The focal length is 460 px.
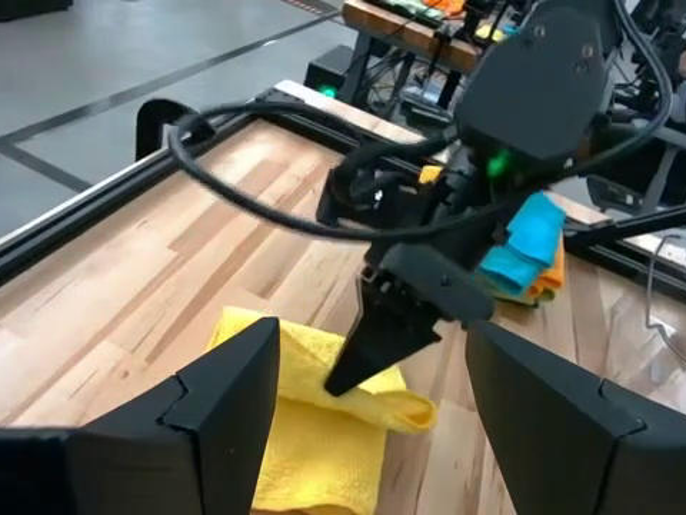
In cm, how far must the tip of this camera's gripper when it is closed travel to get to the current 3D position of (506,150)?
15.6

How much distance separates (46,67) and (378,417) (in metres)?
2.992

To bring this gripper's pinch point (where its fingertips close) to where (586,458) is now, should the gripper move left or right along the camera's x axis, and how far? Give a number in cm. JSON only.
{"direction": "right", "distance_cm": 2.4}

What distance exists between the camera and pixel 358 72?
1839 mm

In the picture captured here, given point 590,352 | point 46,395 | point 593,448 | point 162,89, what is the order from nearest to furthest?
point 593,448 → point 46,395 → point 590,352 → point 162,89

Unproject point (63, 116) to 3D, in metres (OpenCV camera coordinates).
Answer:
(-1.345, -0.678, 2.206)

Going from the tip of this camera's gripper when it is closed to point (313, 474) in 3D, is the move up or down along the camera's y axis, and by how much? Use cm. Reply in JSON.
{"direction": "down", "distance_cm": 12.6}

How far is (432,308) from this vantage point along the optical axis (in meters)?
0.254

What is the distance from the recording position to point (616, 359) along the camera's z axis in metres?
0.516

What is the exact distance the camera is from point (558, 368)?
0.077 metres

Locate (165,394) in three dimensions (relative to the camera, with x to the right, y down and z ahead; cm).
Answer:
(-2.6, 2.0, 6.7)

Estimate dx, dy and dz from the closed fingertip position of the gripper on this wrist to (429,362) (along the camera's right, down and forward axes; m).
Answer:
(0.072, 0.079, 0.326)

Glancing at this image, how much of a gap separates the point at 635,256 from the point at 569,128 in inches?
21.85

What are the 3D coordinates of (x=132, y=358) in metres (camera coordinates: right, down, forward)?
(-0.163, 0.078, 0.354)

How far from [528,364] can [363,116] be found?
789 millimetres

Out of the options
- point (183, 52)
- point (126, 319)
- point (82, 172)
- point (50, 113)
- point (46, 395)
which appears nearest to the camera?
point (46, 395)

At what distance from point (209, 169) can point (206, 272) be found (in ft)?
0.604

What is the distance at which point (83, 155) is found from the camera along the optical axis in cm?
202.5

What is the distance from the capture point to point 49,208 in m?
1.718

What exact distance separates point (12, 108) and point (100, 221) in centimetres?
224.7

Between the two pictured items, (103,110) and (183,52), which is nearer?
(103,110)

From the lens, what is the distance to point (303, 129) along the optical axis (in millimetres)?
709

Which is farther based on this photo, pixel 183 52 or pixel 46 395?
pixel 183 52

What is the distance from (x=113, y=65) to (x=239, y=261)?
288.7cm

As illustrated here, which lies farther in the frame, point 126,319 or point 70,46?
point 70,46

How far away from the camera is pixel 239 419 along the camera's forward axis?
7.3 cm

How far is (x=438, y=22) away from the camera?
64.79 inches
